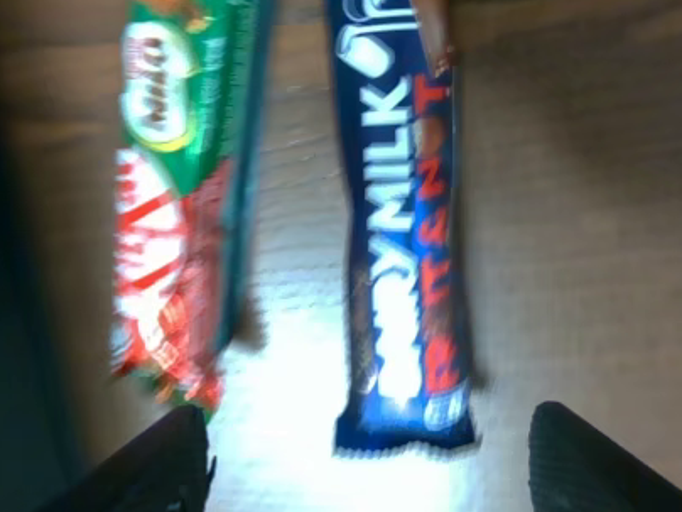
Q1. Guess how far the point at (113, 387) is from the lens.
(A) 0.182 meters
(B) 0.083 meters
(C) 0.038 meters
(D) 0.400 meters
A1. A

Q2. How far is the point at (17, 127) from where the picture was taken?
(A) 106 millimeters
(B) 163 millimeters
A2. B

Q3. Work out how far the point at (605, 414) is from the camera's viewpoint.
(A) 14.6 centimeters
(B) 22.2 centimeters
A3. A

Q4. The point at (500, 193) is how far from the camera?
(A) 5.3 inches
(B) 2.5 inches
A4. A

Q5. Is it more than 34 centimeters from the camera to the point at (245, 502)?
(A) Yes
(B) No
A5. B

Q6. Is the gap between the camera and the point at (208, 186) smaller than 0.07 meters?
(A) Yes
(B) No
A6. B

